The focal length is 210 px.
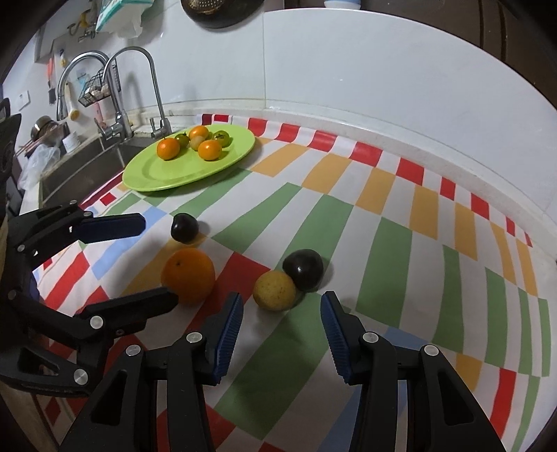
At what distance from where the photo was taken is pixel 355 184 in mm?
251

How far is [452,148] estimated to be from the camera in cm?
23.2

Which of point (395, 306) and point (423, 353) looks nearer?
point (423, 353)

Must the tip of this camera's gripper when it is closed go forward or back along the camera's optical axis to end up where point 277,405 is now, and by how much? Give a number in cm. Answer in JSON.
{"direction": "back", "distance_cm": 2.8}

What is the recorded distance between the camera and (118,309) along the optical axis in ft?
0.247

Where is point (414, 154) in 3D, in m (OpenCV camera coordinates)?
(0.204, -0.130, 0.266)

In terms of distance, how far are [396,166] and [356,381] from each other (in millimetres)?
307

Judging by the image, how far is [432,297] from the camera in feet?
0.479

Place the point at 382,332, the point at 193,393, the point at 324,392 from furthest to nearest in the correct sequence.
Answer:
the point at 382,332
the point at 324,392
the point at 193,393

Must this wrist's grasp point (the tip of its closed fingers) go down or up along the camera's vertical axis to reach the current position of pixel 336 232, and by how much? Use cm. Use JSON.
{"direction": "up", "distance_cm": 4.2}

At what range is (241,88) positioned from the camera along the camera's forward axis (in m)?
0.345

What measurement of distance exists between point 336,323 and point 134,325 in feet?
0.325

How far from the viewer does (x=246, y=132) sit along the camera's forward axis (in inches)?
12.58

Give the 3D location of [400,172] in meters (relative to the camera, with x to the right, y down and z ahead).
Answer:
(0.176, -0.098, 0.272)

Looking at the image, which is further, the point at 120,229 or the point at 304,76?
the point at 304,76

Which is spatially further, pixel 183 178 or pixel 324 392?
pixel 183 178

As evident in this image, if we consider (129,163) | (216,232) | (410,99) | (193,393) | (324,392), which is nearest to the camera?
(193,393)

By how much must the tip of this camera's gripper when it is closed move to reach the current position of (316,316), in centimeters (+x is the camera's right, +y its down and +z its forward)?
(2.3, 1.8, 1.3)

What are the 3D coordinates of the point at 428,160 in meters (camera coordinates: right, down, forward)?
(0.225, -0.121, 0.258)

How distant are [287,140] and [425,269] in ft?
0.946

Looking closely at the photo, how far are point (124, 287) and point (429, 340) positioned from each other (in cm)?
25.9

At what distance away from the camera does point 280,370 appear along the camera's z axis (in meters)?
0.117

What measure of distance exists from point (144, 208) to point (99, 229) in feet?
0.426

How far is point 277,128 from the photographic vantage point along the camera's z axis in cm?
34.8

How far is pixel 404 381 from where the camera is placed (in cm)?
10.4

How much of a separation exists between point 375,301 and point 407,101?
28.8 cm

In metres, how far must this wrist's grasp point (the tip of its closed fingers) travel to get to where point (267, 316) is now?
0.025
